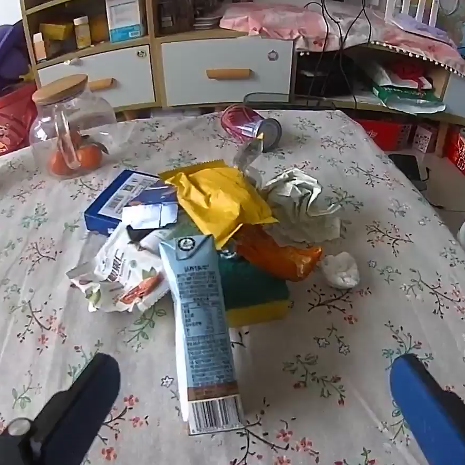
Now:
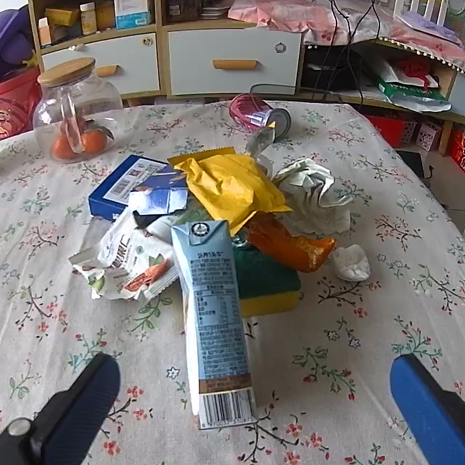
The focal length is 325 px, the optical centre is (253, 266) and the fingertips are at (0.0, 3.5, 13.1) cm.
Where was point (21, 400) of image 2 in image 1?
[23, 410]
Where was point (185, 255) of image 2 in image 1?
[172, 269]
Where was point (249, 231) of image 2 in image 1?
[237, 243]
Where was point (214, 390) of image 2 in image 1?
[202, 398]
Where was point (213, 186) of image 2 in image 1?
[201, 200]
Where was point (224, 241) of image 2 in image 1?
[209, 254]
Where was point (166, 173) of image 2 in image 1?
[159, 187]
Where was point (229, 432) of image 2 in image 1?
[221, 438]
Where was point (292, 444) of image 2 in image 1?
[282, 448]
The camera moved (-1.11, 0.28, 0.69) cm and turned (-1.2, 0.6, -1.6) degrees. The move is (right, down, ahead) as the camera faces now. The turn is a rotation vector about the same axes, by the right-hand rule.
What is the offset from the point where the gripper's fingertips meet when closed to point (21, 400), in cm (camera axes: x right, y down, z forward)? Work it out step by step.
In image 1: (23, 410)
Lens distortion: too large to triangulate
Depth ≈ 18.3 cm
Right of the camera ≈ -17.5 cm
Down from the camera ≈ 10.1 cm
Offset = (right, down, depth) − fingertips = (-17.5, 10.1, 18.3) − (0.0, 3.5, 13.1) = (-17.5, 6.6, 5.2) cm
Between the fingers? no
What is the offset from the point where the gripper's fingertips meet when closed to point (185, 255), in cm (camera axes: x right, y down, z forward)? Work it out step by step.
In image 1: (172, 269)
Lens distortion: small
Without the rotation = (172, 269) rotated by (1.2, -0.6, 1.6) degrees = (168, 260)
Parallax in x = 168 − 185 = -17 px
Pixels from centre = 168 − 253 = -85 px
Depth = (focal length × move right − pixels from centre × move ahead) ÷ parallax = (325 × (-1.11) − (-85) × 0.69) ÷ (-17) = (-360.75 − (-58.65)) ÷ (-17) = -302.1 ÷ (-17) = 17.8 cm
Right of the camera = (x − centre x) × depth ÷ focal length = (185 − 253) × 17.8 ÷ 325 = -3.7 cm
Down from the camera = (y − centre y) × depth ÷ focal length = (255 − 266) × 17.8 ÷ 325 = -0.6 cm
Offset = (right, down, depth) − fingertips = (-3.7, -0.6, 17.8) − (0.0, 3.5, 13.1) = (-3.7, -4.1, 4.7) cm
Between the fingers? no
